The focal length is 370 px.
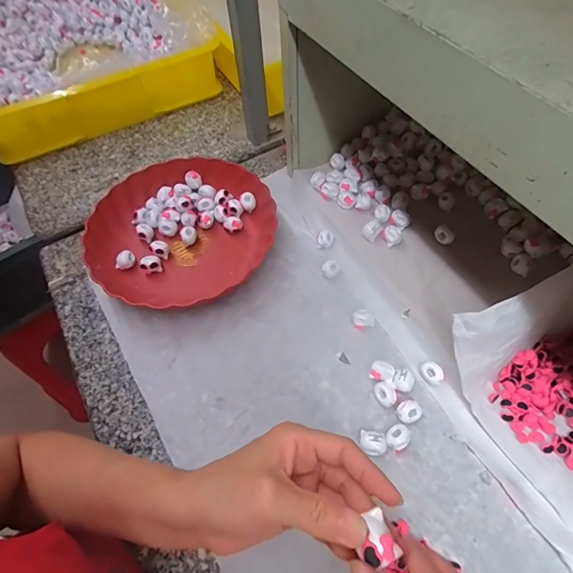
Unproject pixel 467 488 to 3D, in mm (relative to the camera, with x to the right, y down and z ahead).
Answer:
(174, 194, 357)

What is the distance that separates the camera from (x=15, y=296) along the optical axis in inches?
27.13

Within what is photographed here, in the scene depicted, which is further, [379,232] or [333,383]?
[379,232]

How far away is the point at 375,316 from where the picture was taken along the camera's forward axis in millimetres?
445

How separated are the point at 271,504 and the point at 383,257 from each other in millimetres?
343

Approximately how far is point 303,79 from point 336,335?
0.309 m

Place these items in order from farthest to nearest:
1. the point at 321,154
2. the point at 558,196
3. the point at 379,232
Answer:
the point at 321,154
the point at 379,232
the point at 558,196

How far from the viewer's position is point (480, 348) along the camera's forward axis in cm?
35.3

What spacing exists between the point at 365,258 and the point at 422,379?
0.538ft

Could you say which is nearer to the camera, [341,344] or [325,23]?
[325,23]

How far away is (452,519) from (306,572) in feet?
0.462

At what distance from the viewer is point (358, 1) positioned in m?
0.285

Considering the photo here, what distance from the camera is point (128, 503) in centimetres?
24.2

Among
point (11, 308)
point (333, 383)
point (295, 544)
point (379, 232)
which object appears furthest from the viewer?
point (11, 308)

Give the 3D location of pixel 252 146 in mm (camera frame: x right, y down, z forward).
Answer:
(-57, -233, 620)

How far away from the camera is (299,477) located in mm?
244

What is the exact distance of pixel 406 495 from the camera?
0.354 metres

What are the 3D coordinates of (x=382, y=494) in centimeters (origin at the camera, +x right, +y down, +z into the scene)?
(5.7, 12.3, 22.0)

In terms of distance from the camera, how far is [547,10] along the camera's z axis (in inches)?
9.52

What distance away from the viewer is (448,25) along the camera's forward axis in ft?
0.796

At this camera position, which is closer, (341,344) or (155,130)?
(341,344)

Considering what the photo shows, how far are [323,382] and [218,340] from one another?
13.2 cm

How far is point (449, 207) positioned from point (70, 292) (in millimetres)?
521
